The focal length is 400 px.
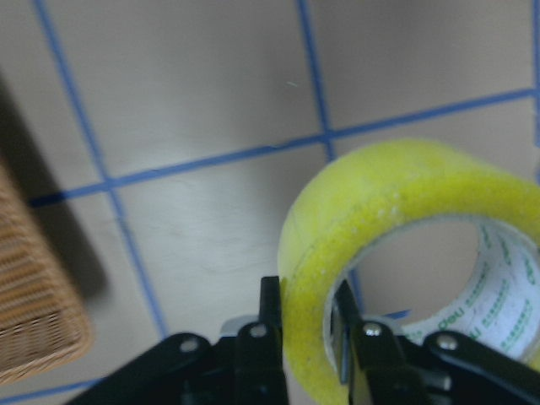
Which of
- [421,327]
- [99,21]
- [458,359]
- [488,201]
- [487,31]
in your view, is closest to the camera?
[458,359]

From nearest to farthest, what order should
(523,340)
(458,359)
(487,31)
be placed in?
1. (458,359)
2. (523,340)
3. (487,31)

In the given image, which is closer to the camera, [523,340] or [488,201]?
[488,201]

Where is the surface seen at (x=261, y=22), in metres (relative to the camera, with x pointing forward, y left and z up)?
(0.377, 0.014, 0.171)

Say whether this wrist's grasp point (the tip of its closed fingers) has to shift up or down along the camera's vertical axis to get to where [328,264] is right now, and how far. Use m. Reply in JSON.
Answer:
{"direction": "up", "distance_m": 0.018}

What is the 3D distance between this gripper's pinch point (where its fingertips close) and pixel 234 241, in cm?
29.1

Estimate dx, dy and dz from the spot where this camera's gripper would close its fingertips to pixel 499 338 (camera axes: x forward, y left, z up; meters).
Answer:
(0.003, -0.080, -0.018)

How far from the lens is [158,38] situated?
1.220 ft

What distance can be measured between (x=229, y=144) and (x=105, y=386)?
33.7 centimetres

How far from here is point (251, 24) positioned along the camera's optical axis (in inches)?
14.82

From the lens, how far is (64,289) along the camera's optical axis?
1.232 ft

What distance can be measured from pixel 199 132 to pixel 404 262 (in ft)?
0.929

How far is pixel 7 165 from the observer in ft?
1.287

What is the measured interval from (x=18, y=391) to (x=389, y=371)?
55.0 centimetres

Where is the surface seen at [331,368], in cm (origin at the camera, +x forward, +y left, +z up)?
(14.1, -1.9, -6.0)

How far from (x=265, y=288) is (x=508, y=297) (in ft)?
0.338

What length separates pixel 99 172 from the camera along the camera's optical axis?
40.5cm

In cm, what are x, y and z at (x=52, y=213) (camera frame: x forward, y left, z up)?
(41.2, 23.4, -1.3)

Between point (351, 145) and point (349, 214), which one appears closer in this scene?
point (349, 214)

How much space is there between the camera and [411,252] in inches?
18.57

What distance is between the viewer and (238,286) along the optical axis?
462 mm

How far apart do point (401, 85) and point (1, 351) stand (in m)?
0.497

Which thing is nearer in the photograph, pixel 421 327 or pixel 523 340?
pixel 523 340

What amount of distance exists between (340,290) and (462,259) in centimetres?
40.2

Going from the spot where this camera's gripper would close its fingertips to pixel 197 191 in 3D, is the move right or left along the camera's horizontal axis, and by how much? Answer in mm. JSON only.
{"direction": "left", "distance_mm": 96}

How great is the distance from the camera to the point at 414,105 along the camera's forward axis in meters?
0.417

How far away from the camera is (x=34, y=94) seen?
0.376 metres
